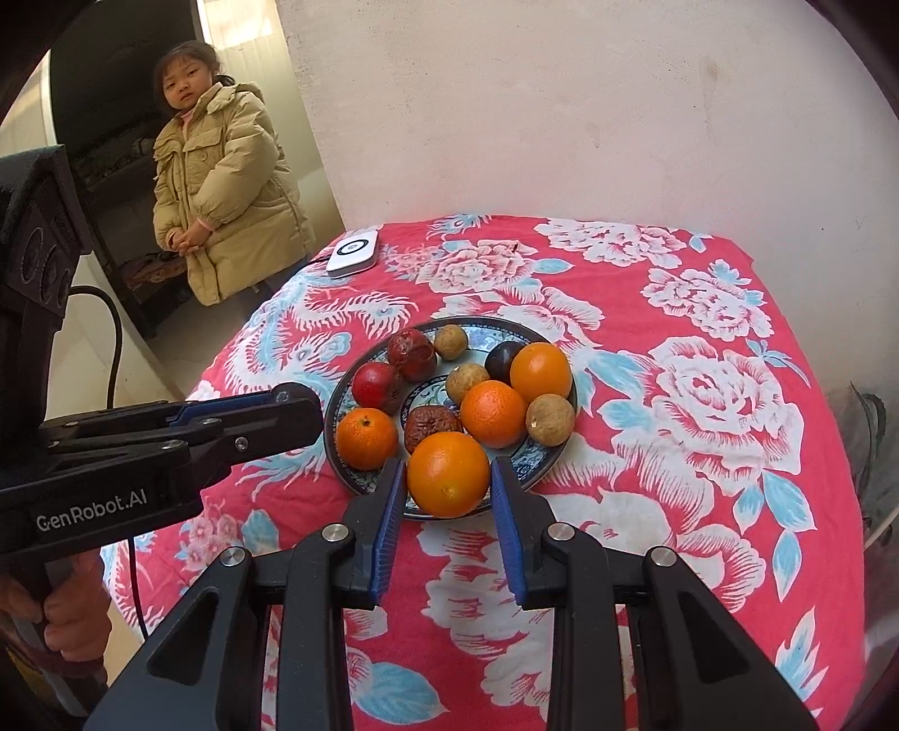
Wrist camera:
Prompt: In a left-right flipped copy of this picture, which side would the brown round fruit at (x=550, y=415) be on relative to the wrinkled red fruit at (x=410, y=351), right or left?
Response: left

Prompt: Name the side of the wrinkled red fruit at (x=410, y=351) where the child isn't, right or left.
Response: right

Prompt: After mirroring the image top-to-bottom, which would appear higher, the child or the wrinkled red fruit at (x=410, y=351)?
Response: the wrinkled red fruit

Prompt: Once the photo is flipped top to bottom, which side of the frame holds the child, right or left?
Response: left

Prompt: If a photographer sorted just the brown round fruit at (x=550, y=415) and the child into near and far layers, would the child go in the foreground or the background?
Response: the background

